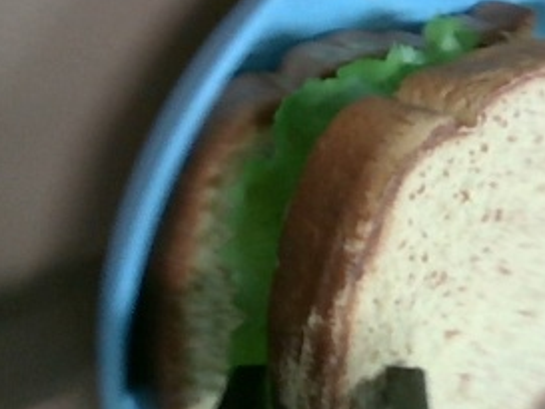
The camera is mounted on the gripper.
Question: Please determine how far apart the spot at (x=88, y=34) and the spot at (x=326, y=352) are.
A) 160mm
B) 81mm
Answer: B

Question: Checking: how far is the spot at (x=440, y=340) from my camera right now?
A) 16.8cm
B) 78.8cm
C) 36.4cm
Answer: A

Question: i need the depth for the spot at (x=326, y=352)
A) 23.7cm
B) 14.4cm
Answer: B

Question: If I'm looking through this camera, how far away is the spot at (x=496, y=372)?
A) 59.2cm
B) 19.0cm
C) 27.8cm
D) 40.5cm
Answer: B

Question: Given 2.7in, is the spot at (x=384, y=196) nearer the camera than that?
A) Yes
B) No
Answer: B

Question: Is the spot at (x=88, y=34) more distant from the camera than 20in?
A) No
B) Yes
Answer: A

